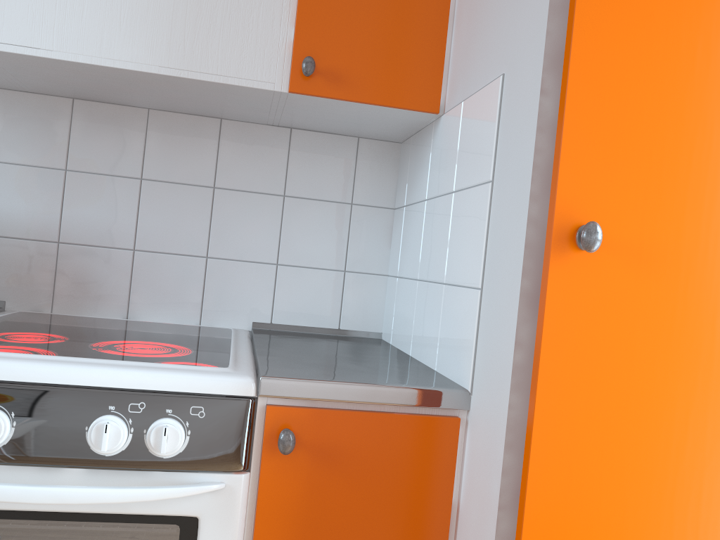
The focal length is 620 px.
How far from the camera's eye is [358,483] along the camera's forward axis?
1043mm

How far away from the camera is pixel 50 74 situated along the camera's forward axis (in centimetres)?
138

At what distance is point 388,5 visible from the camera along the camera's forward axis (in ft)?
4.46

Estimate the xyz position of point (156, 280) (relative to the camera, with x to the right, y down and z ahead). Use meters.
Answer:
(-0.48, 0.04, 1.63)

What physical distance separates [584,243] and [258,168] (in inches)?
41.3

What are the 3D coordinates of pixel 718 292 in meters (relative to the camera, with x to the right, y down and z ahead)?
(0.51, 0.04, 0.84)

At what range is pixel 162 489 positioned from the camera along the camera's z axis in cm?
96

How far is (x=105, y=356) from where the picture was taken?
1051 millimetres

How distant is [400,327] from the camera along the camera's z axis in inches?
61.0

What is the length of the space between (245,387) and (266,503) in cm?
20

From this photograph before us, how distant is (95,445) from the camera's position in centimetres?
95

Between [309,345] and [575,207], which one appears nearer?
[575,207]

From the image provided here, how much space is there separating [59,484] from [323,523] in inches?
16.6

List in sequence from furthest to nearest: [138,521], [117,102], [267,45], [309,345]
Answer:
1. [117,102]
2. [309,345]
3. [267,45]
4. [138,521]

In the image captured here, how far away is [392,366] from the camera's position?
1.25m

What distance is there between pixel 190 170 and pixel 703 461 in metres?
1.30

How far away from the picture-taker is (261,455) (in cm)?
103

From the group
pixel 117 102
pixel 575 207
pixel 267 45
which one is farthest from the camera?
pixel 117 102

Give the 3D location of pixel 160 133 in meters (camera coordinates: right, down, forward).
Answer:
(-0.47, -0.34, 1.63)

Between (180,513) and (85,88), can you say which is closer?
(180,513)

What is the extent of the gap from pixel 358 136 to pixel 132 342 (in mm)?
830

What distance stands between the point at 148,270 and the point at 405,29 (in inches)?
34.5
